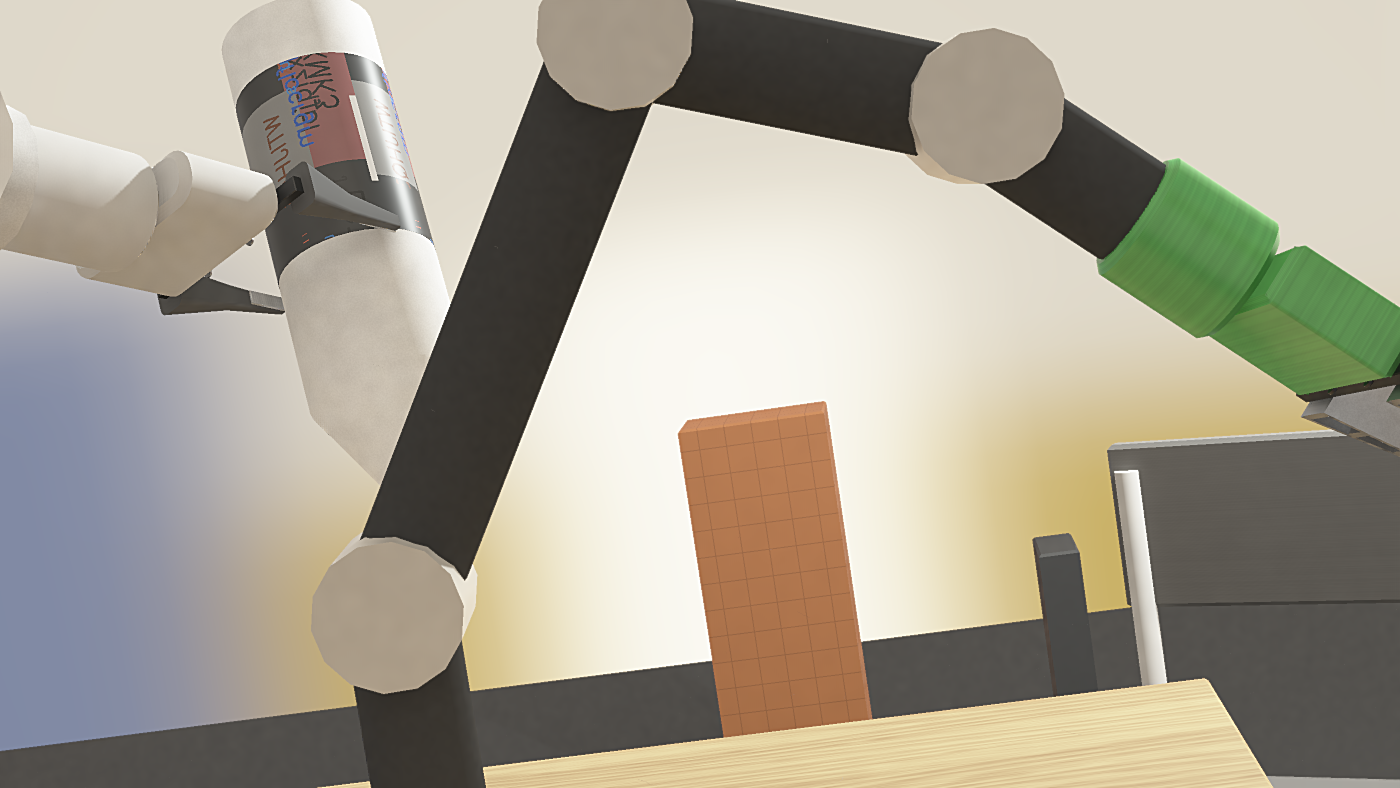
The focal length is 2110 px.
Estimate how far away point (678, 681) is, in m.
5.201
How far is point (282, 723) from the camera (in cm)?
539.3
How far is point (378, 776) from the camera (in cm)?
77.6
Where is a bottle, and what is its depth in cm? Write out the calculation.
Location: (330, 267)
Opposite edges: (272, 256), (426, 218)
Size in pixels = √((426 − 272)² + (256 − 218)²) = 159 px
Physical size ≈ 8.6 cm
Depth = focal length × physical size ÷ size in pixels = 2110 × 8.6 ÷ 159 = 114.1 cm
